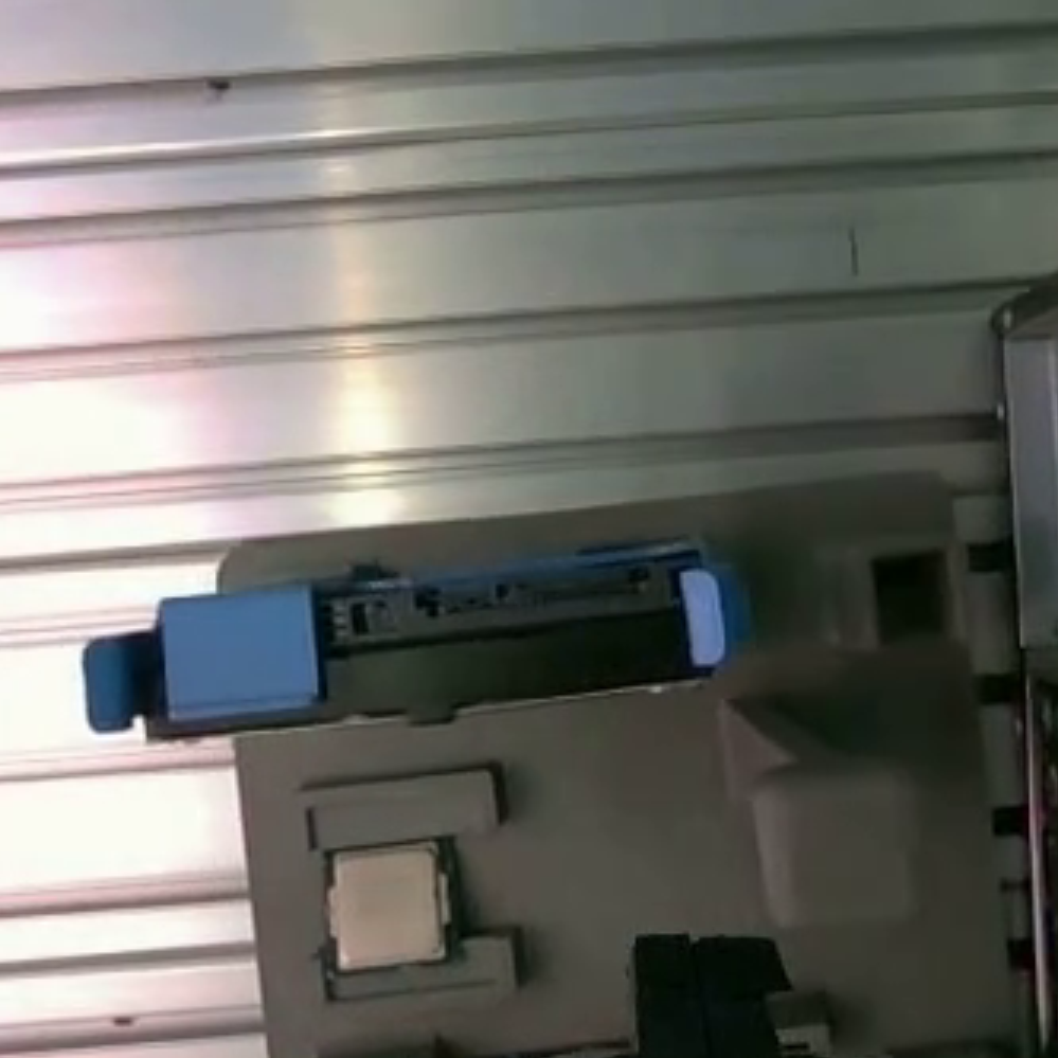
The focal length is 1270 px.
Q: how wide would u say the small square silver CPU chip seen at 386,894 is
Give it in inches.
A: 1.3 in
